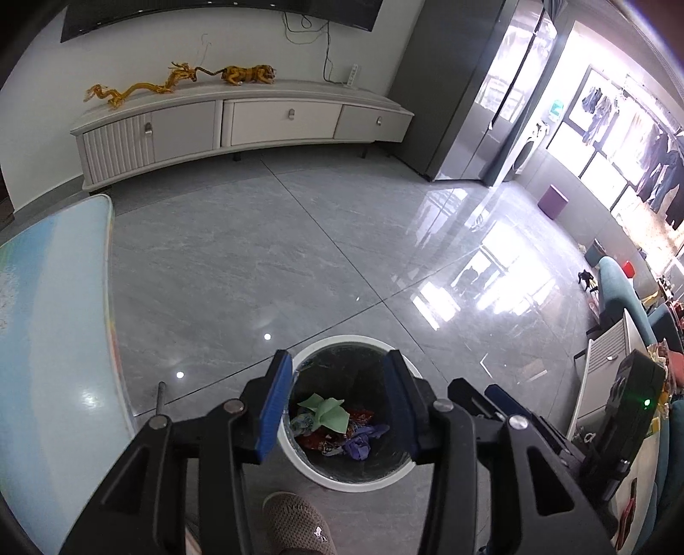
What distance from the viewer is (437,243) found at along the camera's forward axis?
116.1 cm

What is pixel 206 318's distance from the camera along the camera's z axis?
646mm

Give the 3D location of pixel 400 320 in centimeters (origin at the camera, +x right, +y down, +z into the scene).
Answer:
(19.9, 10.5, 82.6)

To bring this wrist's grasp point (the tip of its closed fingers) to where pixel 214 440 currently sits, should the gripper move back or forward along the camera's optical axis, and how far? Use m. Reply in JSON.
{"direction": "back", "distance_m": 0.071}

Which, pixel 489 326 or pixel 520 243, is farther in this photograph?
pixel 520 243

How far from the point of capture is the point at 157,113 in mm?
630

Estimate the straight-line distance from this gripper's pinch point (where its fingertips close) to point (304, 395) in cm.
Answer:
39.8

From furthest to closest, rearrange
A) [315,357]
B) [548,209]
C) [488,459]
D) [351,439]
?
[548,209]
[351,439]
[315,357]
[488,459]

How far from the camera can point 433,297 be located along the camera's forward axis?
3.063 feet

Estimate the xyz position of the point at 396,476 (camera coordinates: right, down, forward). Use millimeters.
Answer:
(82, 270, 299)

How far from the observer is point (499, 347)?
0.879 m

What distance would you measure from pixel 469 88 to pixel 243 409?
1728 millimetres

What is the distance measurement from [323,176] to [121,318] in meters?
1.095

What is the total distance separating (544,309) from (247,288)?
1504mm

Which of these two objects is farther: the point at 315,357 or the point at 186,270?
the point at 186,270

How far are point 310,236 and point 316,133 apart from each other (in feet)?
2.124

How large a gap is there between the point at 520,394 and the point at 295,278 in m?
0.939

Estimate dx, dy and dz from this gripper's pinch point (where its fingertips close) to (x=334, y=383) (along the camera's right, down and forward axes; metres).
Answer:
(-0.007, 0.149, 0.352)

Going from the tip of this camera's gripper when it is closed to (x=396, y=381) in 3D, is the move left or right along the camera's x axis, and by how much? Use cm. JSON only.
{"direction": "right", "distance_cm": 2.2}

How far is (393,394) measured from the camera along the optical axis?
96 millimetres

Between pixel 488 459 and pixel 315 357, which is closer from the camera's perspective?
pixel 488 459

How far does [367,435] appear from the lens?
0.451 meters

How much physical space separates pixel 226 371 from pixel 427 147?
1.655 meters

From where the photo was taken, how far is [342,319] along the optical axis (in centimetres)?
76.8

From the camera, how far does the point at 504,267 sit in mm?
1244

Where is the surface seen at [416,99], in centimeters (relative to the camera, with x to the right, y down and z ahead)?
(51.1, -123.4, 134.1)

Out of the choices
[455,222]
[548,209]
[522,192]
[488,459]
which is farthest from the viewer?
[522,192]
